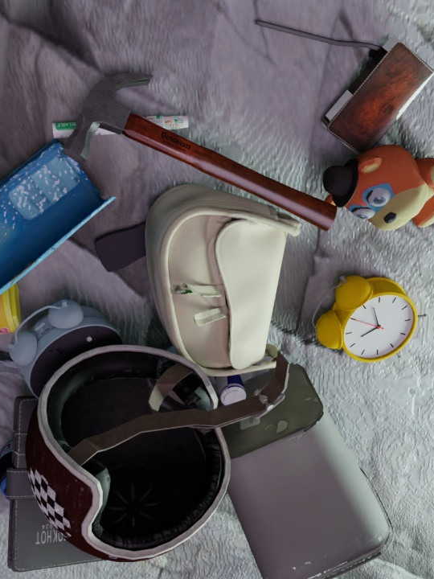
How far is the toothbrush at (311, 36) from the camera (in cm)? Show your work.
Opposite edges: (257, 25), (383, 51)
Real span across the view ≈ 14.1 cm
Span in pixels = √((383 − 257)² + (51 − 25)²) = 129 px
Focal length ≈ 740 px
Depth = focal length × real span / span in pixels = 740 × 14.1 / 129 = 80.9 cm
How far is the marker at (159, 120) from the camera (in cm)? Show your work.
Opposite edges: (52, 130), (188, 121)
Real span across the view ≈ 14.9 cm
Span in pixels = √((188 − 52)² + (130 − 121)²) = 136 px
Depth = focal length × real span / span in pixels = 740 × 14.9 / 136 = 81.1 cm
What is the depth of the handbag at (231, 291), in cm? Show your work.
Opposite edges: (219, 189), (219, 376)
Real span across the view ≈ 21.7 cm
Span in pixels = 376 − 189 = 187 px
Depth = focal length × real span / span in pixels = 740 × 21.7 / 187 = 85.9 cm
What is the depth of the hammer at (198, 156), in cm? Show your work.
Opposite edges: (65, 140), (336, 216)
Real span across the view ≈ 30.4 cm
Span in pixels = √((336 − 65)² + (216 − 140)²) = 281 px
Depth = focal length × real span / span in pixels = 740 × 30.4 / 281 = 80.1 cm
